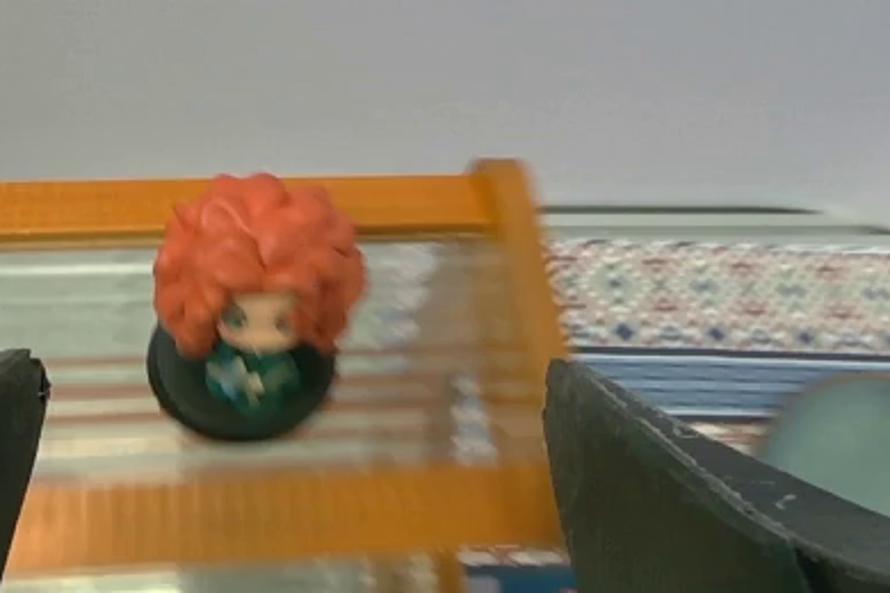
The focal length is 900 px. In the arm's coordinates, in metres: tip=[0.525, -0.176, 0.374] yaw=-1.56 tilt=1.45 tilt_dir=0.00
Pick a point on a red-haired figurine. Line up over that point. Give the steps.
Red-haired figurine: pixel (256, 270)
Going straight down, the gripper lands at: (270, 500)
Offset right in the image ≈ -0.008 m
Offset up in the image ≈ 0.031 m
Image right, in the arm's axes = (cos(yaw), sin(yaw)) = (cos(-1.56), sin(-1.56)) = (0.011, -1.000)
Image up, in the arm's axes = (-sin(yaw), cos(yaw)) = (1.000, 0.011)
Move = offset right × image right + offset up × image up = -0.008 × (0.011, -1.000) + 0.031 × (1.000, 0.011) = (0.031, 0.008) m
Target = tip + move = (0.525, -0.176) + (0.031, 0.008) = (0.556, -0.168) m
Distance to move = √(0.031² + 0.008²) = 0.032 m
Lined up to begin with (within 0.02 m)? 0.032 ≥ 0.02, so no
